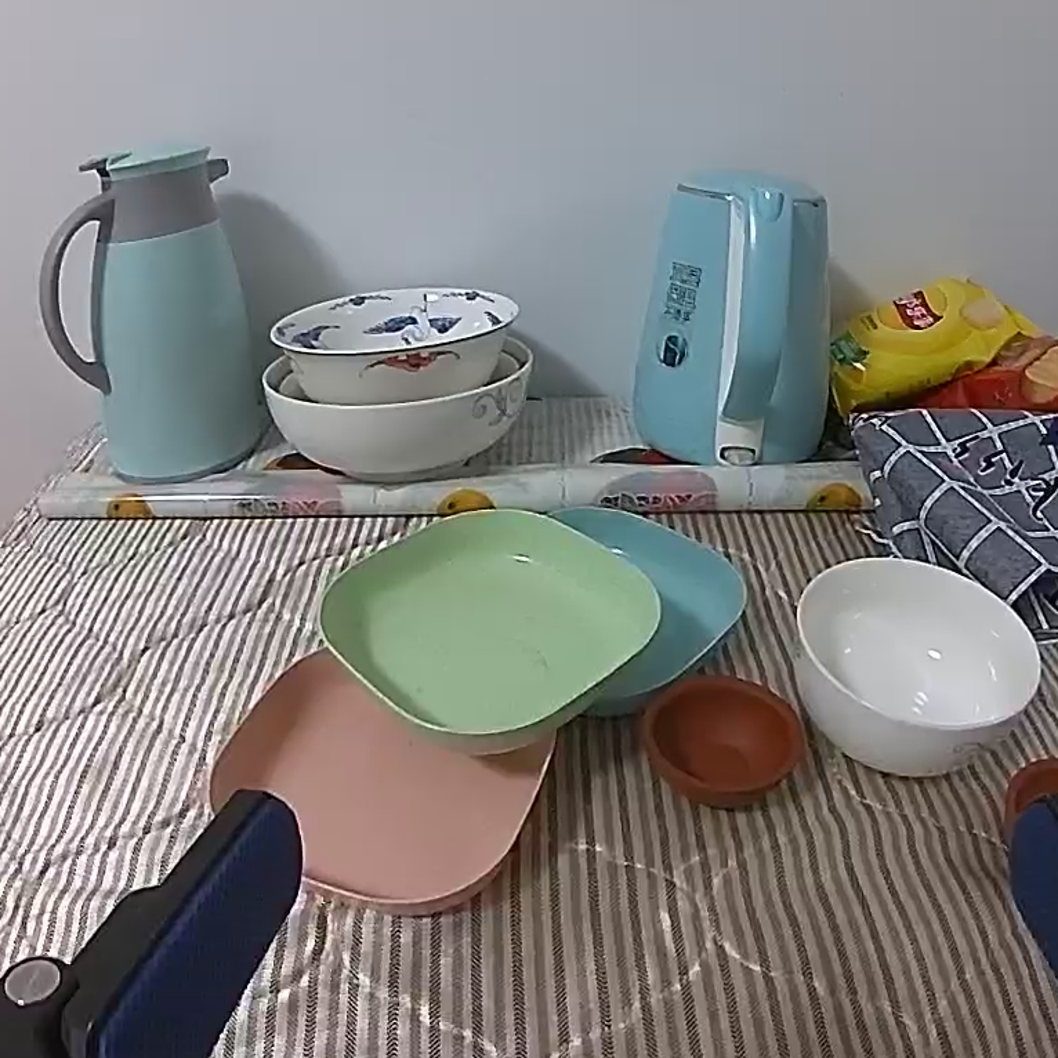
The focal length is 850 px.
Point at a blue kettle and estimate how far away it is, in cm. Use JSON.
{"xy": [728, 379], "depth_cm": 55.4}
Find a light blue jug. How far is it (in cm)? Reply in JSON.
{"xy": [169, 359], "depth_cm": 51.5}
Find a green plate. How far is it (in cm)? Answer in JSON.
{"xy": [491, 622], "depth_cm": 41.1}
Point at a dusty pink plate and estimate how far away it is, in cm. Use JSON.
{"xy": [406, 821], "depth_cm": 34.2}
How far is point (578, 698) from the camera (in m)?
0.338
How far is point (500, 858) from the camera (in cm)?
30.6
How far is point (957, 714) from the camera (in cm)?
40.0
